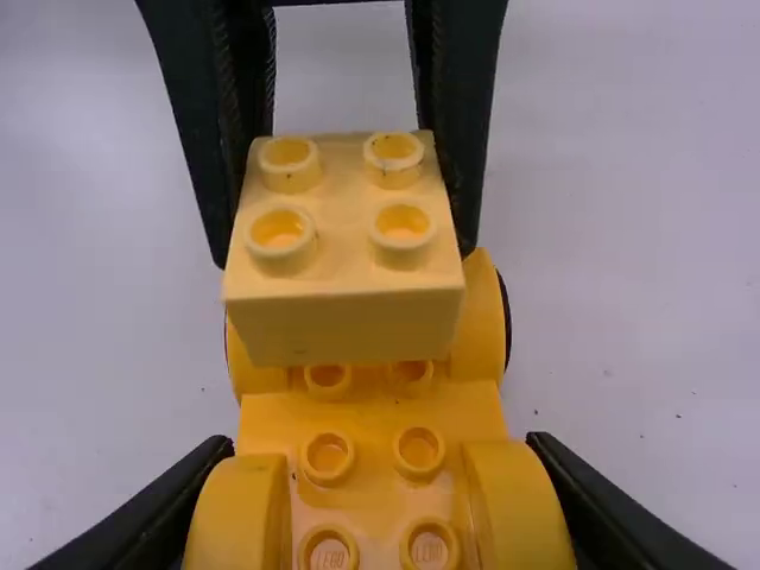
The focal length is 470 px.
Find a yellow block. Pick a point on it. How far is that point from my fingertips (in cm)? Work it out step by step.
Where the fingertips would meet: pixel (384, 461), depth ~ 9.5 cm
Yellow block: pixel (344, 270), depth ~ 6.6 cm
Forward = object depth - fingertip depth = 6.6 - 9.5 = -2.9 cm
Right of the fingertips ~ -0.6 cm
Down from the fingertips ~ -3.8 cm
Straight-line distance = sqrt(forward**2 + right**2 + down**2) = sqrt((-2.9)**2 + (-0.6)**2 + (-3.8)**2) = 4.8 cm
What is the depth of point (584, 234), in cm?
14.8
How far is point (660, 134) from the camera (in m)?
0.181
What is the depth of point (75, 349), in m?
0.125
